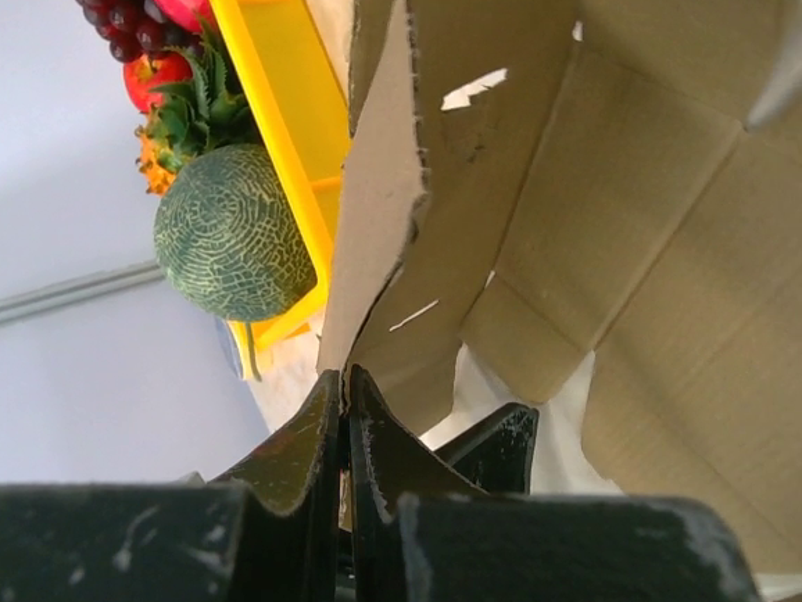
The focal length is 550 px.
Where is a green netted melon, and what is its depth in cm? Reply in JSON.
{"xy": [231, 251], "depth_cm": 32.4}
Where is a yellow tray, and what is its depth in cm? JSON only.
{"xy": [271, 36], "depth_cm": 31.7}
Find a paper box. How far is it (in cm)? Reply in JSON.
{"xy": [607, 207], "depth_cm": 18.9}
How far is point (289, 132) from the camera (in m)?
0.303
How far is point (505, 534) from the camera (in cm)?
3.2
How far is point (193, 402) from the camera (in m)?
0.851
